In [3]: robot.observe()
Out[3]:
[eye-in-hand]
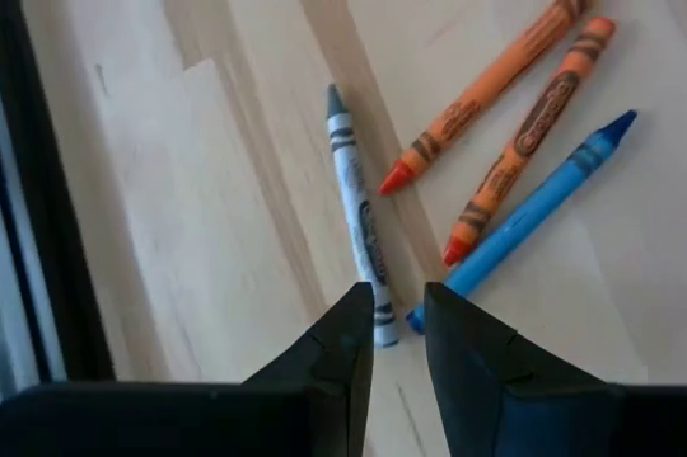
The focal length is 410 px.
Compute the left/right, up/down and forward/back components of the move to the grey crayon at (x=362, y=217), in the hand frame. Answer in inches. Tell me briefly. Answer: 0.4 inches left, 0.5 inches up and 1.3 inches forward in the gripper frame.
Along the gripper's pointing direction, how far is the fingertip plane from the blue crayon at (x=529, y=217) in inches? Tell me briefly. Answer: About 0.9 inches, forward only.
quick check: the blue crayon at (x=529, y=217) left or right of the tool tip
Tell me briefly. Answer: Pretty sure it's right.
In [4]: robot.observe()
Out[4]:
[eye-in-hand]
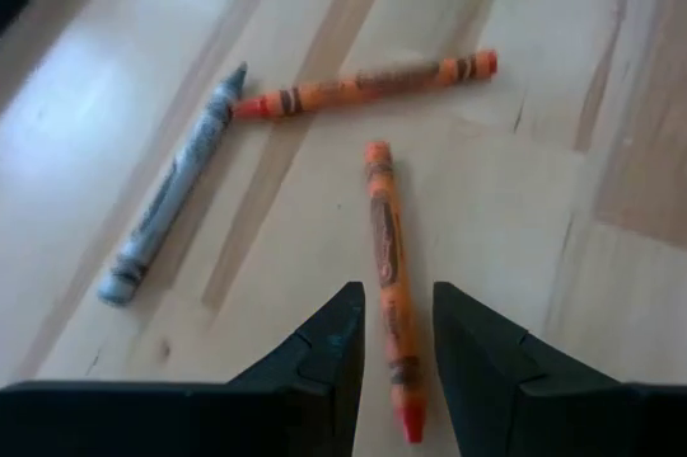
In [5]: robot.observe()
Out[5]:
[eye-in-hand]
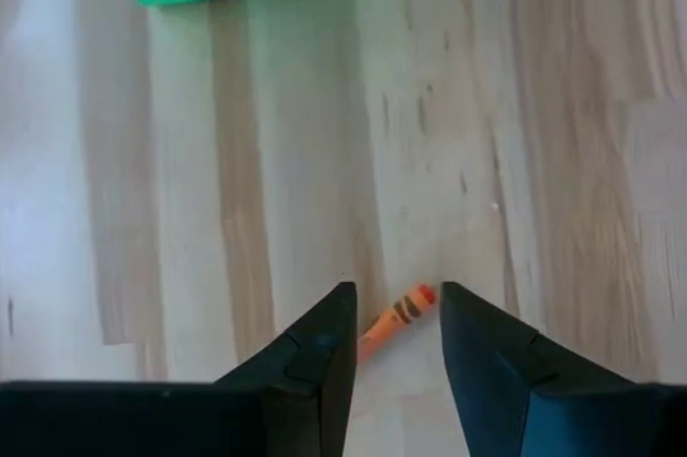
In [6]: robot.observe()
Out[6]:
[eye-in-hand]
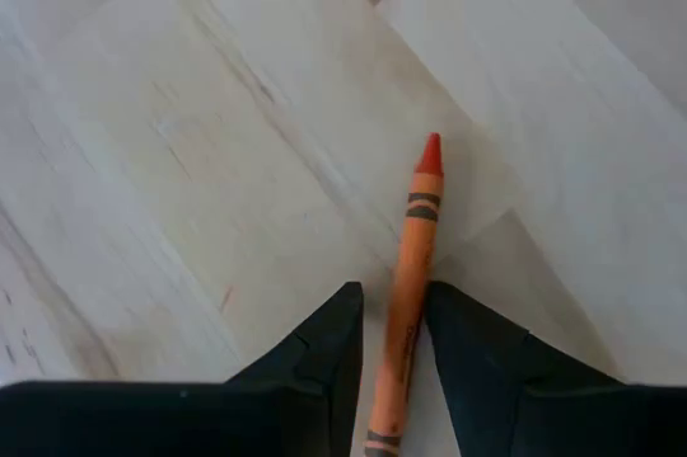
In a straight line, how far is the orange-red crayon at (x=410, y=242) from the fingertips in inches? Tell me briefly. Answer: Looks like 0.8 inches.
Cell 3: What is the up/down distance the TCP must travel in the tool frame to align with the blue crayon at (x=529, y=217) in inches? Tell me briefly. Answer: 0.7 inches up relative to the gripper axis.
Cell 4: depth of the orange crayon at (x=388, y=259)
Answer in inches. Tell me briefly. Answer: Looks like 4.8 inches.
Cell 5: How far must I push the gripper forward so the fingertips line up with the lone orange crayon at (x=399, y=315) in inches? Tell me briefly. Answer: Estimated 1.2 inches.
